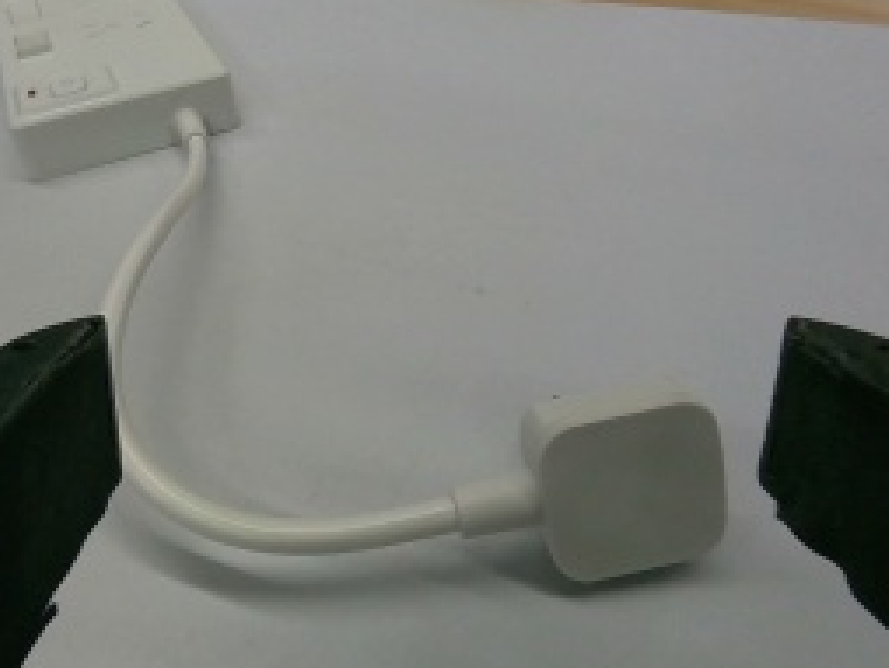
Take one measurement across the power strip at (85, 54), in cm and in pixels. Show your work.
Real size: about 8.3 cm
Edges: (1, 76), (194, 28)
Size in pixels = sqrt((194 - 1)^2 + (76 - 28)^2) = 199 px
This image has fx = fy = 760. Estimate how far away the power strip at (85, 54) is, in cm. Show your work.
Depth = focal length * real size / size in pixels = 760 * 8.3 / 199 = 31.7 cm
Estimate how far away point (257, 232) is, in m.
0.261
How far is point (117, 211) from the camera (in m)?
0.277
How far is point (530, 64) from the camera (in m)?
0.342
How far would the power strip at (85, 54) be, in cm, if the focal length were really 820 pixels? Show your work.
Depth = focal length * real size / size in pixels = 820 * 8.3 / 199 = 34.2 cm
